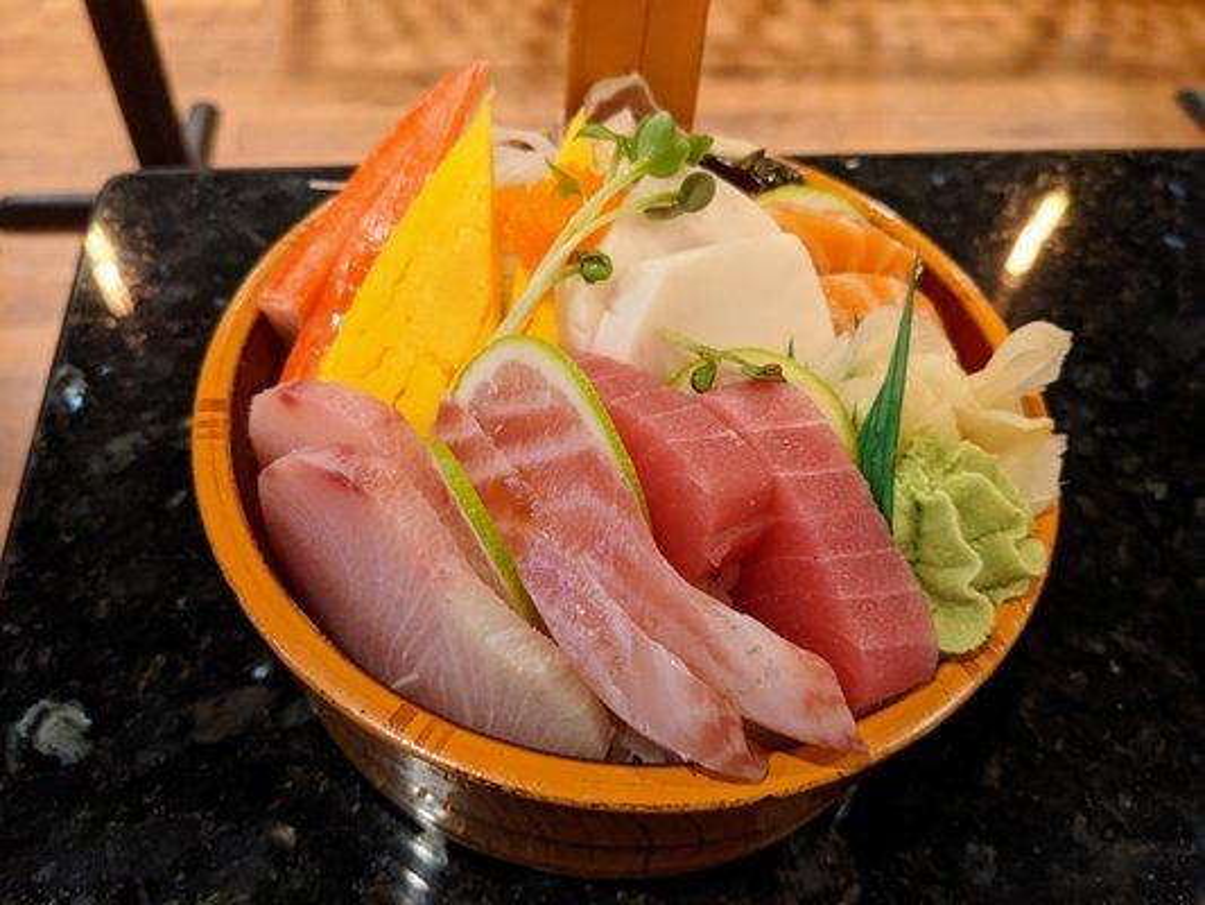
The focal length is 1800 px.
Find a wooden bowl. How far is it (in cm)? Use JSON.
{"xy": [512, 774], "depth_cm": 34.3}
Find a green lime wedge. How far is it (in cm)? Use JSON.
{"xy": [564, 383], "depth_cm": 37.2}
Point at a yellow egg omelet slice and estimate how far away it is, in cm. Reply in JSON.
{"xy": [426, 288], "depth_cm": 41.1}
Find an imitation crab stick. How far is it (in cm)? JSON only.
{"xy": [362, 218], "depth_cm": 43.6}
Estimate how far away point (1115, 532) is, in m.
0.495
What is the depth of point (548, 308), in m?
0.414
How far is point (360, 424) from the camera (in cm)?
37.6
